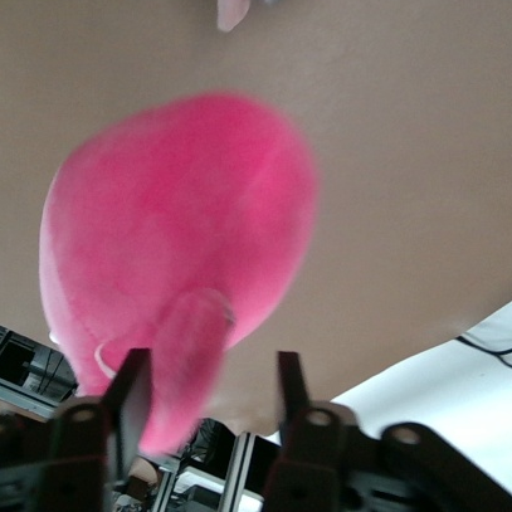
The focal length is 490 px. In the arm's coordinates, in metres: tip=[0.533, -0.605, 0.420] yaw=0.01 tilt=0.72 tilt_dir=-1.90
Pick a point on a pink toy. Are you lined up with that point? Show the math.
Pink toy: at (176, 228)
Spot straight below the gripper: (261, 252)
Error right in the image ≈ -0.035 m
Error up in the image ≈ 0.012 m
Image right, in the arm's axes = (cos(yaw), sin(yaw)) = (cos(0.01), sin(0.01)) = (1.000, 0.010)
Image up, in the arm's axes = (-sin(yaw), cos(yaw)) = (-0.010, 1.000)
Move = error right × image right + error up × image up = -0.035 × (1.000, 0.010) + 0.012 × (-0.010, 1.000) = (-0.035, 0.012) m
New position = tip + move = (0.533, -0.605) + (-0.035, 0.012) = (0.498, -0.593) m
Length of the move = √((-0.035)² + 0.012²) = 0.037 m
Lined up (within 0.02 m)? 0.037 ≥ 0.02, so no
